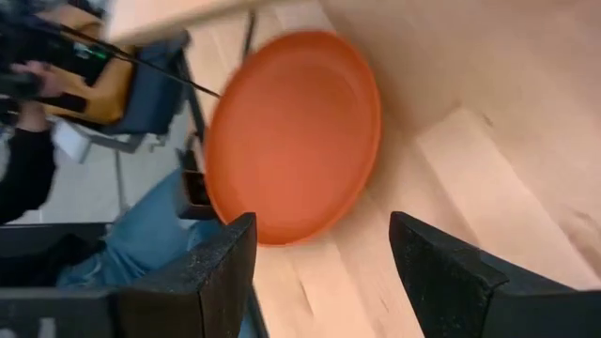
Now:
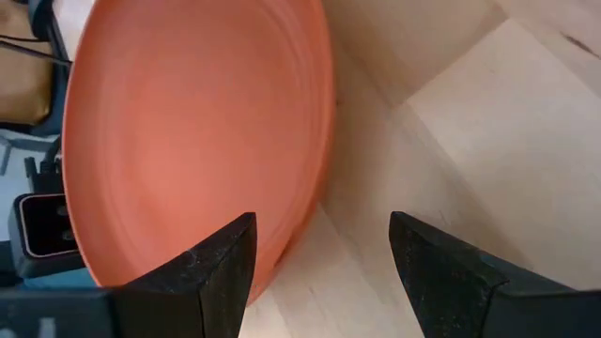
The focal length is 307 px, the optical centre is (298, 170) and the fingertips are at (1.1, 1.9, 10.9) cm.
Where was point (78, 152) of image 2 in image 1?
[216, 145]
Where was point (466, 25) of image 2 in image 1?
[446, 105]
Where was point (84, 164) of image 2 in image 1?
[216, 154]
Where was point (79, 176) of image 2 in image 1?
[215, 160]
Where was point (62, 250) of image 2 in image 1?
[205, 204]
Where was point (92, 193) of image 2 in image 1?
[220, 172]
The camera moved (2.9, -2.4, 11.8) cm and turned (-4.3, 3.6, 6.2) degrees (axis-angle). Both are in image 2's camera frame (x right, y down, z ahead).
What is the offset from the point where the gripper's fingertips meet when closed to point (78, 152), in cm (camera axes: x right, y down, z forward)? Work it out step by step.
Same point in image 1: (216, 145)
Lens distortion: small
Without the rotation = (216, 145) rotated by (4.3, -3.6, -6.2) degrees = (191, 131)
Shift in x = 191 − 78 = 113 px
Pixels from centre = 191 − 298 = -107 px
Depth = (focal length × move right − pixels from centre × move ahead) / shift = (307 × 2.9 − (-107) × 11.8) / 113 = (890.3 − (-1262.6)) / 113 = 2152.9 / 113 = 19.1 cm
Right of the camera ≈ -13.9 cm
Down from the camera ≈ -1.1 cm
From the fingertips = (right, down, depth) − fingertips = (-13.9, -1.1, 19.1) − (1.1, 1.9, 10.9) = (-15.0, -3.0, 8.2) cm
Would the fingertips close on that exact spot? no
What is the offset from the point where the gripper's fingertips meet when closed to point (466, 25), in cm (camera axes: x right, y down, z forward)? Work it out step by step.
Same point in image 1: (446, 105)
Lens distortion: small
Without the rotation = (446, 105) rotated by (4.3, -3.6, -6.2) degrees = (417, 68)
Shift in x = 417 − 466 = -49 px
Pixels from centre = 417 − 298 = 119 px
Depth = (focal length × move right − pixels from centre × move ahead) / shift = (307 × 2.9 − 119 × 11.8) / (-49) = (890.3 − 1404.2) / (-49) = -513.9 / (-49) = 10.5 cm
Right of the camera = (x − centre x) × depth / focal length = (466 − 298) × 10.5 / 307 = 5.7 cm
Down from the camera = (y − centre y) × depth / focal length = (25 − 170) × 10.5 / 307 = -5.0 cm
From the fingertips = (right, down, depth) − fingertips = (5.7, -5.0, 10.5) − (1.1, 1.9, 10.9) = (4.6, -6.9, -0.4) cm
Would the fingertips close on that exact spot? no
